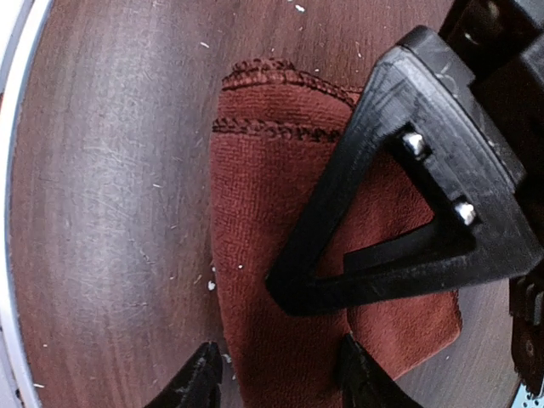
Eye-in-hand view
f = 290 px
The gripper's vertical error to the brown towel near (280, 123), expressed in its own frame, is 8 cm up.
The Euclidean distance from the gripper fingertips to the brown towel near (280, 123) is 8 cm.
